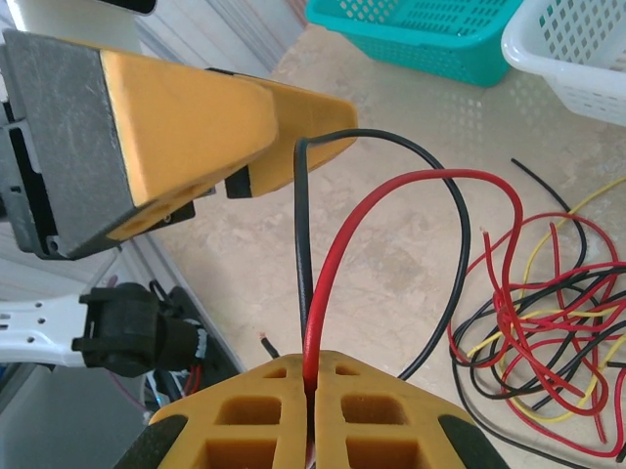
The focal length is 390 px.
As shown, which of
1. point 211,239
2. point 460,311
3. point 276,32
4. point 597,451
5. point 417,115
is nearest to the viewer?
point 597,451

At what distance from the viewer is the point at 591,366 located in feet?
0.90

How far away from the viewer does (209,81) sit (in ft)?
0.29

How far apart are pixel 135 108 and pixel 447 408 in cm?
8.7

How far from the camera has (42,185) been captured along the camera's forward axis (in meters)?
0.12

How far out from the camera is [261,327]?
0.46 m

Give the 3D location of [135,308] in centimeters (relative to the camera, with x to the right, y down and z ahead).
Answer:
(-18.3, 8.0, 40.1)

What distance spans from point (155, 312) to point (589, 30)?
497 millimetres

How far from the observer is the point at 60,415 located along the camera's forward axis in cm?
60.5

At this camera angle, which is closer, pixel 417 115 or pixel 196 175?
pixel 196 175

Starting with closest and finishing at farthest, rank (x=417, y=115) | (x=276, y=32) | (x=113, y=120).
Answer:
(x=113, y=120) < (x=417, y=115) < (x=276, y=32)

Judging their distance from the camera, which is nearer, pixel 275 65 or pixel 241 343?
pixel 241 343

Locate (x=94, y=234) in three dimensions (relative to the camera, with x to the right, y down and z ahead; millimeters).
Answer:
(-57, 1, 100)

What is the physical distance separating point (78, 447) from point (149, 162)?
25.33 inches

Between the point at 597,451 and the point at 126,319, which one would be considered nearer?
the point at 597,451

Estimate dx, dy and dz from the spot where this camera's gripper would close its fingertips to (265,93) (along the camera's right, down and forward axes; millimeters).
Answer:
(-12, -68, 1)

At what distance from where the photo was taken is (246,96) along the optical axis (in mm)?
93

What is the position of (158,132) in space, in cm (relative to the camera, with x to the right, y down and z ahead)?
(-3.4, -2.3, 8.7)

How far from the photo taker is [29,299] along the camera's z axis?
2.181 ft

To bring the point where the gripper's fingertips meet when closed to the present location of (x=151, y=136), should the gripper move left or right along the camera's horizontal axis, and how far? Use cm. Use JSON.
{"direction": "left", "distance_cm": 3.7}

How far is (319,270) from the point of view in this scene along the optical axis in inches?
17.43

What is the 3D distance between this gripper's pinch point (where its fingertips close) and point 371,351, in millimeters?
296

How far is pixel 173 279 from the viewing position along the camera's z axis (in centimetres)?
58.3

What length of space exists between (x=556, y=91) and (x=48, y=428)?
2.668 feet

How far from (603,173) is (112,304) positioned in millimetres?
471

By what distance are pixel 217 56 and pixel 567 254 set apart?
1.962ft

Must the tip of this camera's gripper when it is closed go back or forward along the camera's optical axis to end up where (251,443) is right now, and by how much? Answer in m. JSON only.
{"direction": "back", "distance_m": 0.034}
